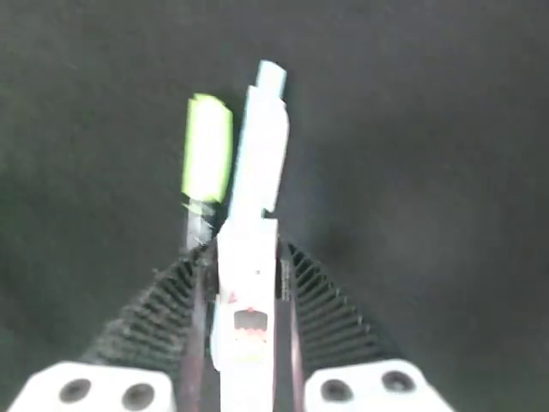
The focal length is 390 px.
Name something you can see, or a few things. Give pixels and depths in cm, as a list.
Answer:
- pen (258, 154): 15.9 cm
- marker (207, 146): 15.5 cm

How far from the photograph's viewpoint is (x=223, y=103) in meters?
0.158

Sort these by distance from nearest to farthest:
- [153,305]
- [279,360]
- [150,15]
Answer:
[153,305] → [150,15] → [279,360]

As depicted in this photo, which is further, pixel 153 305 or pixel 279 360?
pixel 279 360

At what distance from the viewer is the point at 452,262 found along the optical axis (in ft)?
0.590

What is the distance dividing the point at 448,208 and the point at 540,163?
41mm

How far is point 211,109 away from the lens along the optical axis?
0.152 meters

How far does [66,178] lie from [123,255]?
42 millimetres

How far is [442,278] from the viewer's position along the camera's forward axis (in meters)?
0.183

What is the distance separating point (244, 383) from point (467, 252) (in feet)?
0.377

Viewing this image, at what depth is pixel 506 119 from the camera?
0.158m

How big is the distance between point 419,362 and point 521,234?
0.261 ft

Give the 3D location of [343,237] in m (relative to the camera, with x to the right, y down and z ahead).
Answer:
(0.034, 0.016, 0.177)

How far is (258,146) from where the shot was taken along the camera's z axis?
0.158m

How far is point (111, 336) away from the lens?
0.087 m

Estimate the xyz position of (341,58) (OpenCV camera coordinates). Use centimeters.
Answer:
(2.8, -5.6, 15.2)

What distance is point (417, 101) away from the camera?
0.157m

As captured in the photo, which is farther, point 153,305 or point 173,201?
point 173,201
